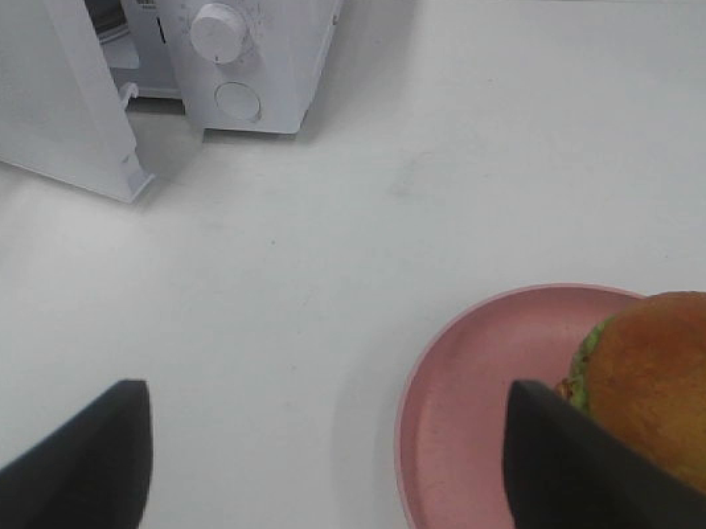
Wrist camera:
Prompt: Looking at this photo, what's the depth of the glossy brown-bunned burger @ 673,390?
Response: 27.3 cm.

Prompt: From where this photo was taken, how far away is the desk @ 304,266?
Response: 45.5 cm.

Prompt: Is it more than 90 cm from the camera to the spot at 167,517? True or false?
Response: False.

Prompt: Estimate the camera's range to the spot at 620,17.
Response: 64.2 cm.

Prompt: If I'm looking through this camera, how far away is the spot at 87,269?
Response: 45.9 cm.

